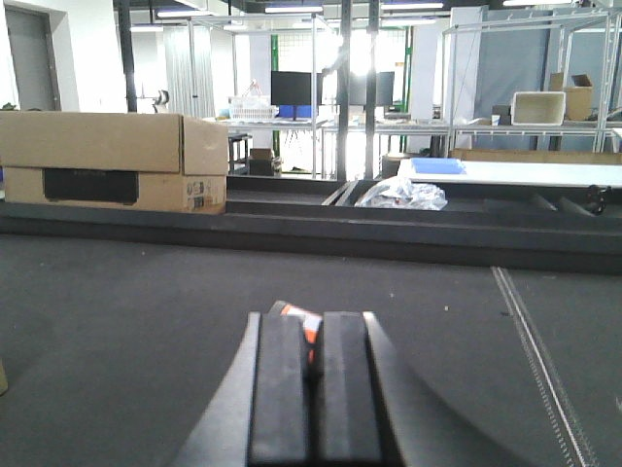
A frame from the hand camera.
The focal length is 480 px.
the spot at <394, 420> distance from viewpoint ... 8 cm
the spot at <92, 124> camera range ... 111 cm
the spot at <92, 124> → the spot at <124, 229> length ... 25 cm
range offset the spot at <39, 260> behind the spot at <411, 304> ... 23 cm
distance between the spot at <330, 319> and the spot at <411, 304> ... 72 cm
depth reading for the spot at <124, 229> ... 113 cm
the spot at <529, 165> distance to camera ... 246 cm
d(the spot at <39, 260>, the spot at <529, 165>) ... 223 cm
